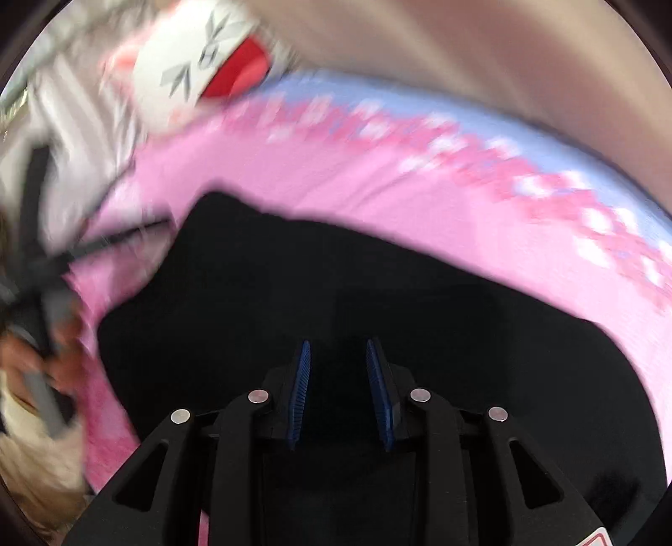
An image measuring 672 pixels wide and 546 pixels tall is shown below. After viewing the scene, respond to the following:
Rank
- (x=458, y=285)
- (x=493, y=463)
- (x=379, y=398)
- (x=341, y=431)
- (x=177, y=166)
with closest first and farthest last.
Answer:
(x=493, y=463), (x=379, y=398), (x=341, y=431), (x=458, y=285), (x=177, y=166)

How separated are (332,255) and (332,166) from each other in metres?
0.107

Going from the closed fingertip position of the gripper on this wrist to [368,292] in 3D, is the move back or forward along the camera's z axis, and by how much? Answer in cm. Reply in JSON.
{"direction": "forward", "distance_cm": 3.2}

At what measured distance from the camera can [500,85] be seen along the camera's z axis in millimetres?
198

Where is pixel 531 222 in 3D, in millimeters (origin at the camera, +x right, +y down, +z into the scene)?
(166, -49, 173)

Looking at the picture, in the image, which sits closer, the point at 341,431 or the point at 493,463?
the point at 493,463

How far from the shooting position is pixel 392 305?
154 mm

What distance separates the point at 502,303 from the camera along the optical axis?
0.143 m

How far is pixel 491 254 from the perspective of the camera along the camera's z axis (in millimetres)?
164

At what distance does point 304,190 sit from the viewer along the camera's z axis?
0.722ft

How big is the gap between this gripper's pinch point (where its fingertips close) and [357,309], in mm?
34

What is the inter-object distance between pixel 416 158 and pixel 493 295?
0.153 meters

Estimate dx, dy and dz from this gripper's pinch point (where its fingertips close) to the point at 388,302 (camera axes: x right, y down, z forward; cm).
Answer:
(3.0, -2.3, 2.7)

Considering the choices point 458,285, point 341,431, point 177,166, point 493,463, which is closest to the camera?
point 493,463

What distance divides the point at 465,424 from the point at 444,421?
1.3 cm

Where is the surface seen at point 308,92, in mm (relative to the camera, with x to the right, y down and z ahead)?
(-48, -312, 350)

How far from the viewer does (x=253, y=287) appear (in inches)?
6.71

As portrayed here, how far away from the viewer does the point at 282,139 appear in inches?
10.96

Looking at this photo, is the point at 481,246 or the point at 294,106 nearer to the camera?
the point at 481,246

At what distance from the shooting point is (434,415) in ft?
0.220

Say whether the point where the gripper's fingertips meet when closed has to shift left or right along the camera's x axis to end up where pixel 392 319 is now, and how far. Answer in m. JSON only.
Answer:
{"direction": "right", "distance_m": 0.031}

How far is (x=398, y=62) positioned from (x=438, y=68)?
0.060m

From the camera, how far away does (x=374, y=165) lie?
0.227 meters

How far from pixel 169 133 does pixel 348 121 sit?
14.05 inches

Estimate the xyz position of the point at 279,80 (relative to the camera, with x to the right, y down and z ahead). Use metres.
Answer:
(-0.111, -0.378, 0.379)

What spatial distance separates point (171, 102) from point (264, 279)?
431 millimetres

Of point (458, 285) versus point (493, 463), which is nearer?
point (493, 463)
